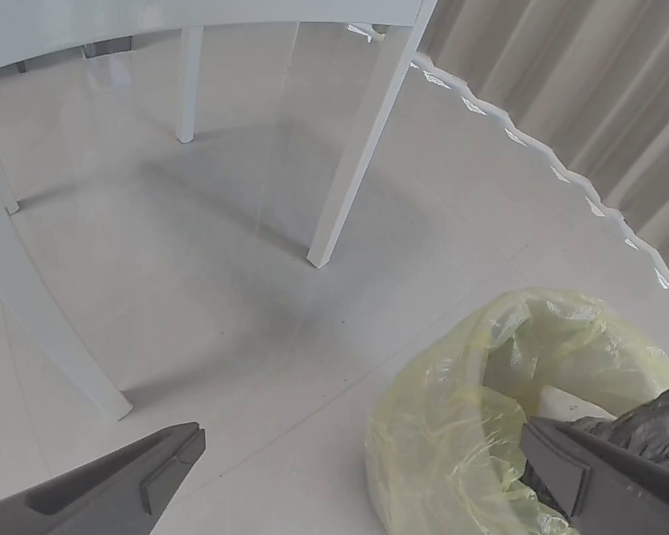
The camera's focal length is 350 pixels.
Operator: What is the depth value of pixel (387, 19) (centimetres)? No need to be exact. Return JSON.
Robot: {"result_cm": 23}
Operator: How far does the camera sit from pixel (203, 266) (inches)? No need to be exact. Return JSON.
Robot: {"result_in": 19}
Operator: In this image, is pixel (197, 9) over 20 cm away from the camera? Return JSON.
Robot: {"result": false}
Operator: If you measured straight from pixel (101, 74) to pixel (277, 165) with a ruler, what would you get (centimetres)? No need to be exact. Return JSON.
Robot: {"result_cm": 56}
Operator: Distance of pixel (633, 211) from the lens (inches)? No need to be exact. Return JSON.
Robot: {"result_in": 39}
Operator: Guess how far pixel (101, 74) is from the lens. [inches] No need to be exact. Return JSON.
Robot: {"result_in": 28}
